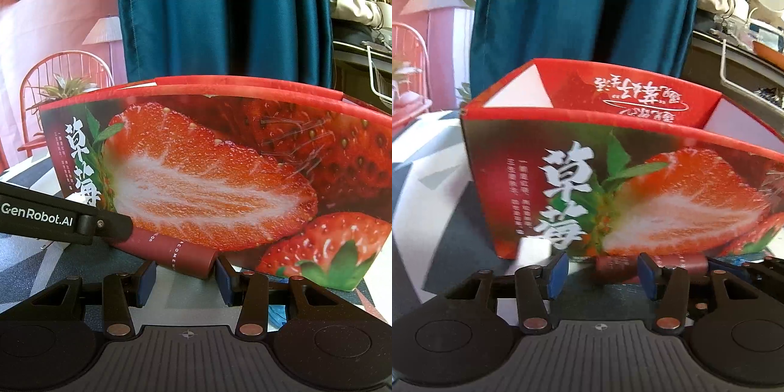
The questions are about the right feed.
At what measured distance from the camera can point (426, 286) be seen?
0.145 m

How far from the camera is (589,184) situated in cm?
13.1

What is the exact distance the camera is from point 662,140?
0.376ft

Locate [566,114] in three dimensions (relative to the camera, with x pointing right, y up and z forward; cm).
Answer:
(-1.1, 4.0, 10.5)

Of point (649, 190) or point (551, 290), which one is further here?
point (649, 190)

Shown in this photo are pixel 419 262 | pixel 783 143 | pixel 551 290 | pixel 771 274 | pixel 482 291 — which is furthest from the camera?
pixel 783 143

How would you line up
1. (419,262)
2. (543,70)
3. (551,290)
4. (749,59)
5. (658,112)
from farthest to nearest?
(749,59) → (658,112) → (543,70) → (419,262) → (551,290)

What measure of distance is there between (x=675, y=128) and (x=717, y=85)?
83.8cm

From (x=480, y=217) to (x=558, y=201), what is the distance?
0.393ft

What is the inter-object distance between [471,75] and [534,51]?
14.6cm

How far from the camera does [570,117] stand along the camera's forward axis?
10.5 cm

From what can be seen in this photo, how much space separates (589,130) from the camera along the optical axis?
0.360 ft

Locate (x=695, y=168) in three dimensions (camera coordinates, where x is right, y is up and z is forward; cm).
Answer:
(6.5, 1.7, 12.6)

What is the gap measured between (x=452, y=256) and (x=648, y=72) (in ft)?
1.087

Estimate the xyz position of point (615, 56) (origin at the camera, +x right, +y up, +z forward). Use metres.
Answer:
(0.050, 0.283, 0.394)

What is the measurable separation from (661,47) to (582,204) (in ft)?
1.391

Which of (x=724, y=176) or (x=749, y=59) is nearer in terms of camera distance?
(x=724, y=176)

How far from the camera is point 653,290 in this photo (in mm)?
95

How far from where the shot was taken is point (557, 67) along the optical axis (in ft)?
0.899

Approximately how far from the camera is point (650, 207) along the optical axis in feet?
0.479

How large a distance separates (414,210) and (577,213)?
0.669 feet

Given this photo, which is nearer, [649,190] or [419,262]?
[649,190]

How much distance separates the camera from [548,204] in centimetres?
14.0
